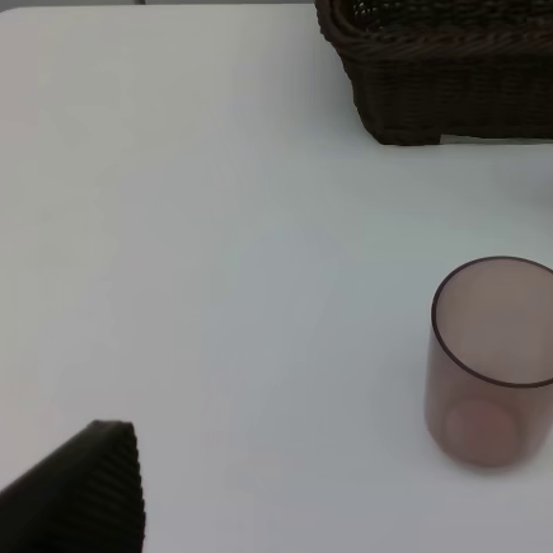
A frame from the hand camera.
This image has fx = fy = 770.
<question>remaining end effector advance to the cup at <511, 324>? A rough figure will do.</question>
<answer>23 centimetres</answer>
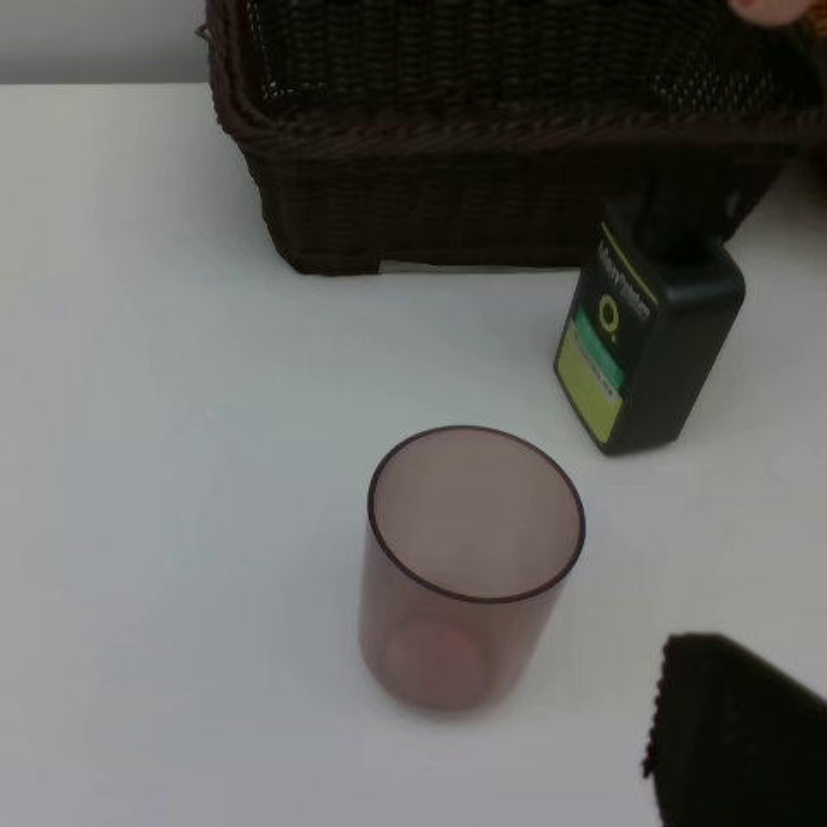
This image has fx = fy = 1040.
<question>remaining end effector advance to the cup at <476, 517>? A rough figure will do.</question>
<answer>23 centimetres</answer>
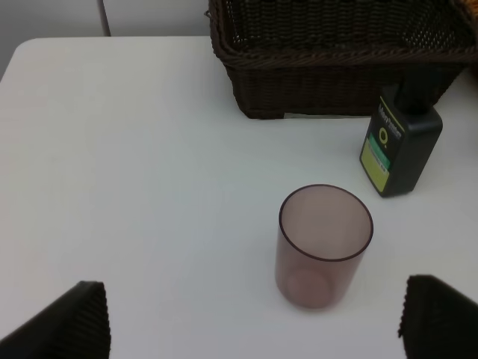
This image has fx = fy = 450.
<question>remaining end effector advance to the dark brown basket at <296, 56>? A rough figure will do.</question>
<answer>36 centimetres</answer>
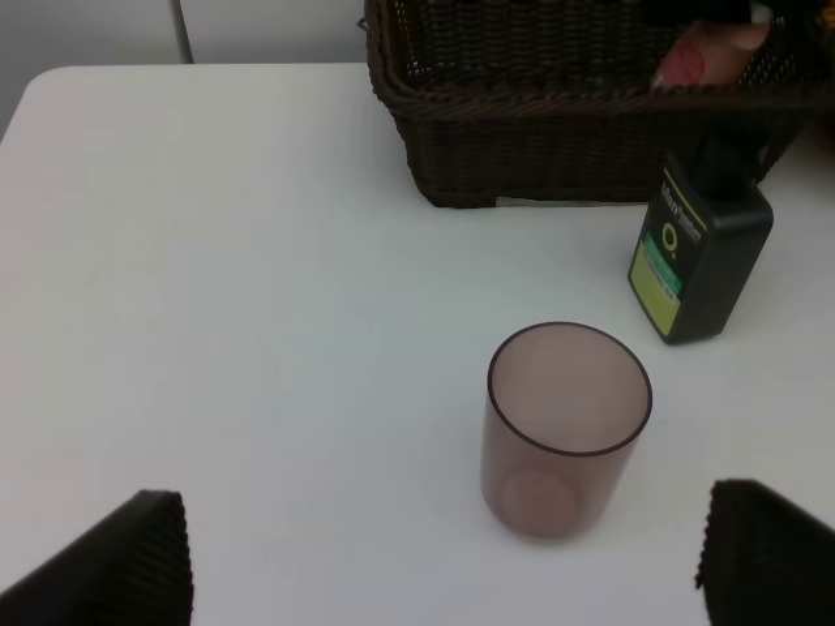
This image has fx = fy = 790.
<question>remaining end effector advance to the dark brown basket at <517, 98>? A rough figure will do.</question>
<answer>36 centimetres</answer>
